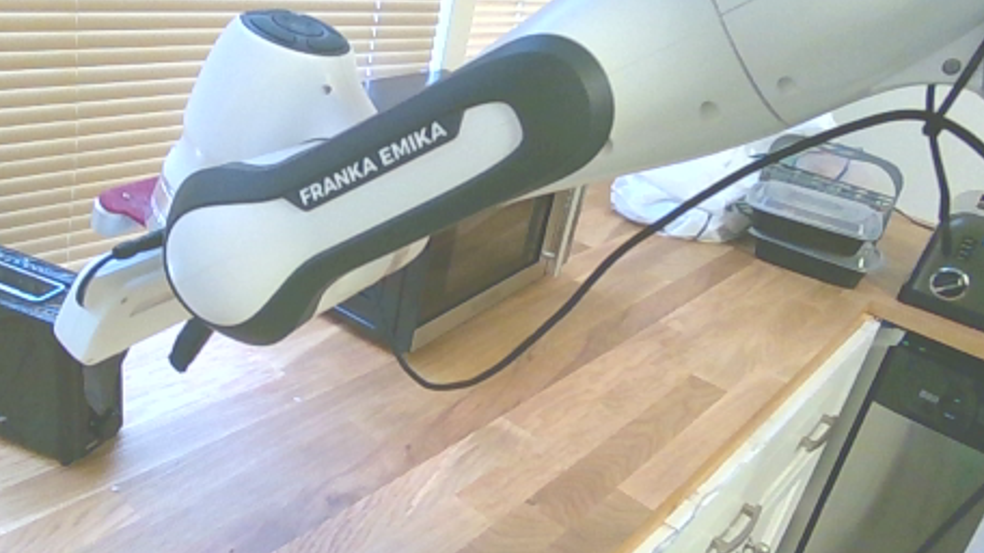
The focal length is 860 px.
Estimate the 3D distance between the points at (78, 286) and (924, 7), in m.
0.470
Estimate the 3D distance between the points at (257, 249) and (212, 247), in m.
0.025
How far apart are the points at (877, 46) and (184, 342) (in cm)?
56.0
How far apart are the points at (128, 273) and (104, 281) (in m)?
0.016
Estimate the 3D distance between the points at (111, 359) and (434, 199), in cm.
34.0
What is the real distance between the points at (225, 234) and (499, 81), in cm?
15.8
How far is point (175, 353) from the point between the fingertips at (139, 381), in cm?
4.1
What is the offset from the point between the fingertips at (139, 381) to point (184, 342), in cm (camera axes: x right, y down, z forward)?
3.4, -3.1, 1.6
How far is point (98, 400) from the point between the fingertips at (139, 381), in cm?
5.2
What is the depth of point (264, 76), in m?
0.499
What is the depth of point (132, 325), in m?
0.594
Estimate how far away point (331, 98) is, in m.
0.507
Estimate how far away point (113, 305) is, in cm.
55.5
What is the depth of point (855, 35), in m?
0.327
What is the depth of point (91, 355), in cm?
58.0
